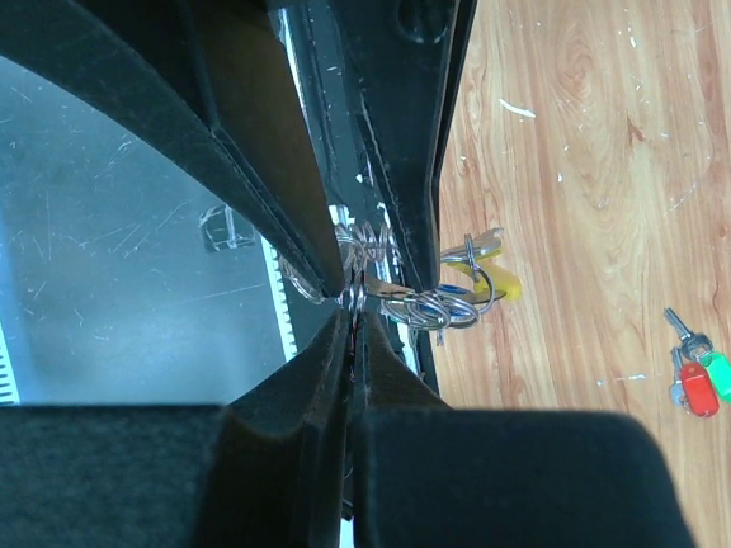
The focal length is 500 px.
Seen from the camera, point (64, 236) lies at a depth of 53.5 cm.
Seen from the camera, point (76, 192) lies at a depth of 52.4 cm.
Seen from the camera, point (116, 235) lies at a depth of 52.2 cm.
